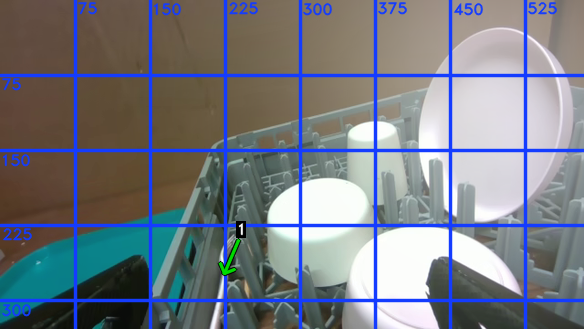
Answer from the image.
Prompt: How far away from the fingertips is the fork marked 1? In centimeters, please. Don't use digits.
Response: Twenty-four centimetres.

